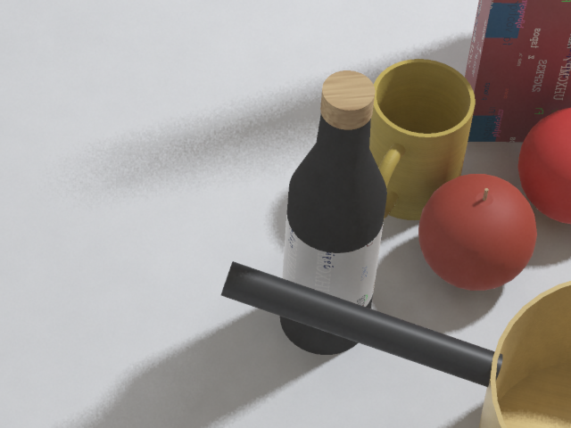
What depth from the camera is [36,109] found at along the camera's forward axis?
1275 mm

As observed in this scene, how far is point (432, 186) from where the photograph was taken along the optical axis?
3.938 ft

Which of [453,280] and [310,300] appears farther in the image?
[453,280]

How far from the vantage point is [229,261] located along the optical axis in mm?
1200

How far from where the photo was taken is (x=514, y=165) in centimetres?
126.2

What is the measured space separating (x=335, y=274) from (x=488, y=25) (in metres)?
0.215

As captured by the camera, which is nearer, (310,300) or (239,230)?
(310,300)

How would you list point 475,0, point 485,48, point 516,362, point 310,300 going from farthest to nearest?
point 475,0, point 485,48, point 516,362, point 310,300

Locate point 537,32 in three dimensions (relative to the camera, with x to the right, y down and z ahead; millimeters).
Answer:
(170, -122, 1182)

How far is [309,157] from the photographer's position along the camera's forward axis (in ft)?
3.418

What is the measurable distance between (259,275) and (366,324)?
7.0 cm

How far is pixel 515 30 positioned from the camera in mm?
1180

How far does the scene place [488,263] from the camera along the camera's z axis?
1.145m

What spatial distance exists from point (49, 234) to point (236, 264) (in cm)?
20.9

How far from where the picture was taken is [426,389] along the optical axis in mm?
1145

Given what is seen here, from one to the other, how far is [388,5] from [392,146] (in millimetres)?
220

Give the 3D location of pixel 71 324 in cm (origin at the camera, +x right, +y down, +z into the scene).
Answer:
(-14.2, 7.3, 116.4)
